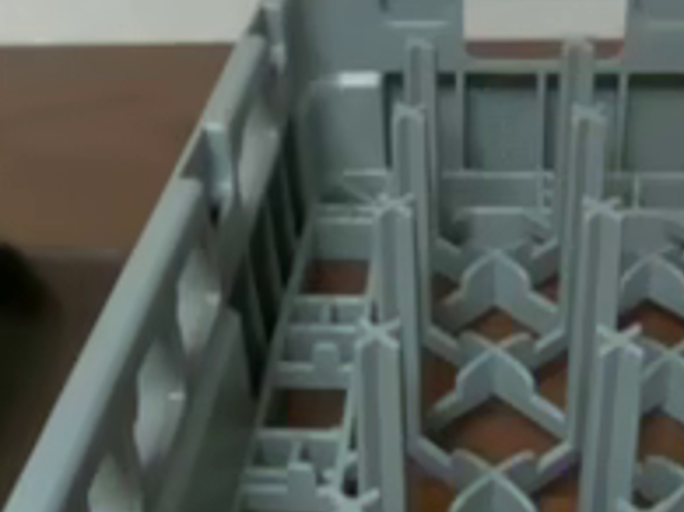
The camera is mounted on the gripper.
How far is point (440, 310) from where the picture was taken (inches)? About 15.0 in from the camera.
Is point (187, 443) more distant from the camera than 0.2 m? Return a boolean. True
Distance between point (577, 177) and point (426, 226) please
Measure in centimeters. Just about 7.7 cm.
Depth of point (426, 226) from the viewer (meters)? I'd say 0.404 m.
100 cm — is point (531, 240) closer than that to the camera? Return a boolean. True
